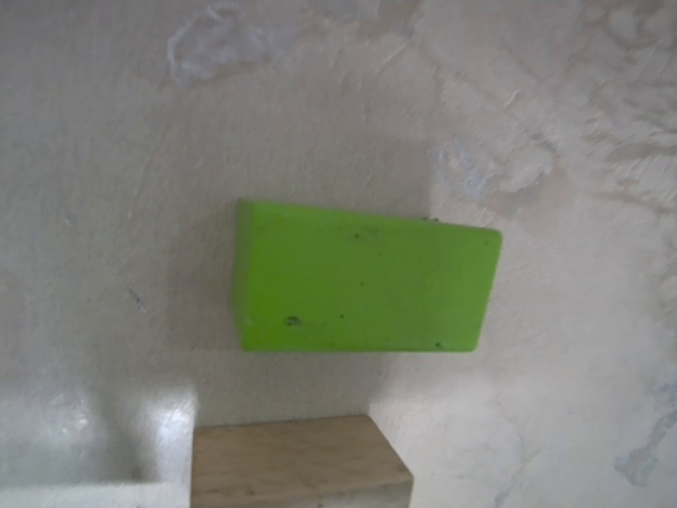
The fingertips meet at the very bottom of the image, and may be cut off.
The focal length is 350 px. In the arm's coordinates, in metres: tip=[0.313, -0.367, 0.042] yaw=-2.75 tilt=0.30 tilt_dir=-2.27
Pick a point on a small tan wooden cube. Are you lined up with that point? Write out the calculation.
Small tan wooden cube: pixel (300, 489)
Going straight down, the gripper lands at: (293, 502)
Offset right in the picture ≈ 0.002 m
Offset up in the picture ≈ 0.004 m
Picture right, in the arm's axes = (cos(yaw), sin(yaw)) = (cos(-2.75), sin(-2.75)) = (-0.924, -0.382)
Picture up, in the arm's axes = (-sin(yaw), cos(yaw)) = (0.382, -0.924)
Move = offset right * picture right + offset up * picture up = 0.002 * (-0.924, -0.382) + 0.004 * (0.382, -0.924) = (0.000, -0.004) m
Target = tip + move = (0.313, -0.367) + (0.000, -0.004) = (0.313, -0.371) m
Length of the move = sqrt(0.000^2 + (-0.004)^2) = 0.004 m
Lined up (within 0.02 m)? 0.004 < 0.02, so yes
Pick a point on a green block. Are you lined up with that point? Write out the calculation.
Green block: pixel (345, 280)
Going straight down, the gripper lands at: (293, 502)
Offset right in the picture ≈ 0.011 m
Offset up in the picture ≈ 0.057 m
Picture right, in the arm's axes = (cos(yaw), sin(yaw)) = (cos(-2.75), sin(-2.75)) = (-0.924, -0.382)
Picture up, in the arm's axes = (-sin(yaw), cos(yaw)) = (0.382, -0.924)
Move = offset right * picture right + offset up * picture up = 0.011 * (-0.924, -0.382) + 0.057 * (0.382, -0.924) = (0.012, -0.057) m
Target = tip + move = (0.313, -0.367) + (0.012, -0.057) = (0.325, -0.424) m
Length of the move = sqrt(0.012^2 + (-0.057)^2) = 0.058 m
Lined up (within 0.02 m)? 0.058 >= 0.02, so no
